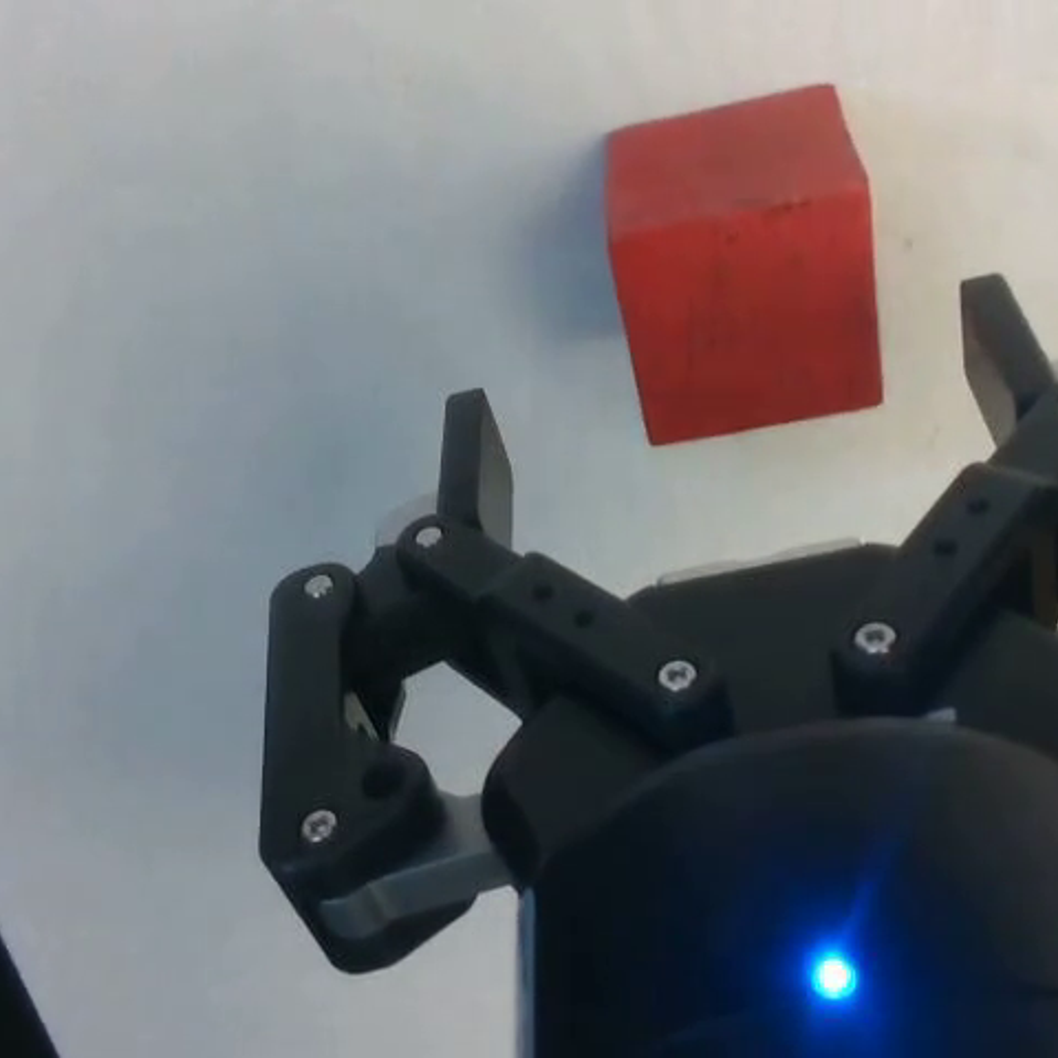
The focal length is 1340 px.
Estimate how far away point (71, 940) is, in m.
0.482
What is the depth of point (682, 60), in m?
0.279
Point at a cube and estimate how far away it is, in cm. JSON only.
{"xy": [741, 258], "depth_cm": 24.8}
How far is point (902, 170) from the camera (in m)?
0.292
